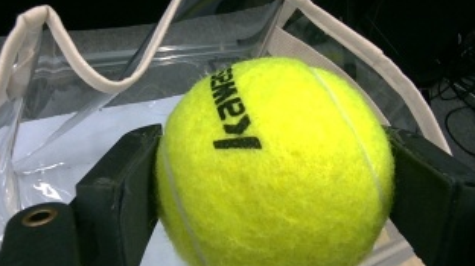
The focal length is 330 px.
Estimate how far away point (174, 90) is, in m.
0.407
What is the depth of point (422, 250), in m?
0.077
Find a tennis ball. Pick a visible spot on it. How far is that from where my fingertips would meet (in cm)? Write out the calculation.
Where the fingertips would meet: pixel (267, 146), depth: about 11.2 cm
Tennis ball: pixel (274, 164), depth: about 6.9 cm
Forward = object depth - fingertip depth = 6.9 - 11.2 = -4.3 cm
Right of the fingertips: about -0.2 cm
Down from the fingertips: about 0.1 cm
Straight-line distance = sqrt(forward^2 + right^2 + down^2) = sqrt((-4.3)^2 + (-0.2)^2 + 0.1^2) = 4.3 cm
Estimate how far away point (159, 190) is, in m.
0.085
